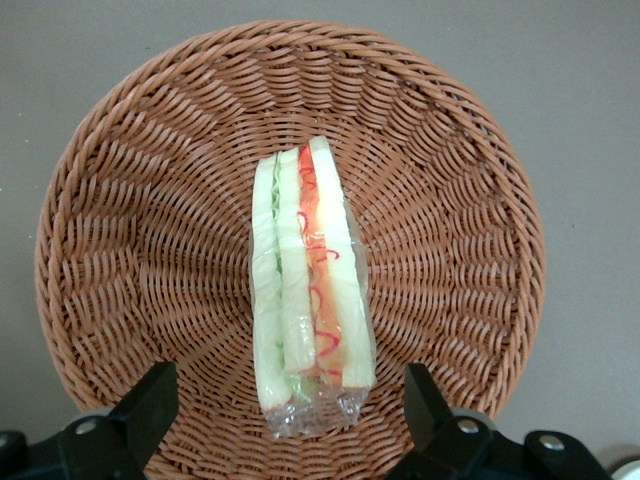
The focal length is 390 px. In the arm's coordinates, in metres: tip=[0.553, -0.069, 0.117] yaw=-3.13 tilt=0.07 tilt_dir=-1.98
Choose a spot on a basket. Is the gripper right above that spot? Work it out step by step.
Basket: at (129, 230)
Where the gripper would land: (294, 369)
Offset right in the picture ~ -0.112 m
Offset up in the picture ~ 0.054 m
Picture right, in the arm's axes = (cos(yaw), sin(yaw)) = (cos(-3.13), sin(-3.13)) = (-1.000, -0.012)
Picture up, in the arm's axes = (-sin(yaw), cos(yaw)) = (0.012, -1.000)
Move = offset right * picture right + offset up * picture up = -0.112 * (-1.000, -0.012) + 0.054 * (0.012, -1.000) = (0.113, -0.053) m
New position = tip + move = (0.553, -0.069) + (0.113, -0.053) = (0.666, -0.122) m
Distance to move = sqrt(0.113**2 + (-0.053)**2) = 0.125 m
Lined up (within 0.02 m)? 0.125 >= 0.02, so no
